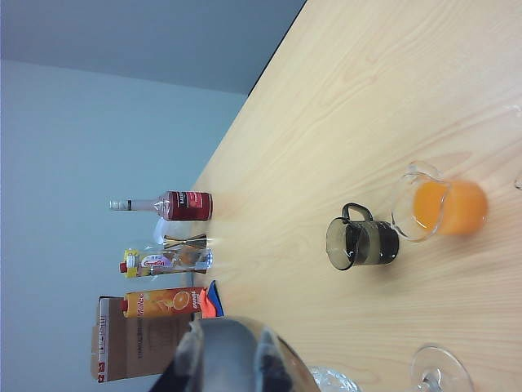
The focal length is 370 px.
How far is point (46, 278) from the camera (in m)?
1.986
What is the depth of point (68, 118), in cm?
233.5
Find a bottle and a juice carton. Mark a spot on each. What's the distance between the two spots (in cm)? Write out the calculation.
Bottle: at (175, 206), depth ≈ 110.4 cm
Juice carton: at (160, 303), depth ≈ 115.0 cm
Gap in the image plane ≈ 30.7 cm
Depth gap = 115.0 − 110.4 = 4.6 cm
Total distance = √(gap in the image plane² + depth gap²) = √(30.7² + 4.6²) = 31.0 cm
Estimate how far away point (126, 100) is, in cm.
253.3
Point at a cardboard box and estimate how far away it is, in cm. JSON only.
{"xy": [106, 350], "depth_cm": 117.3}
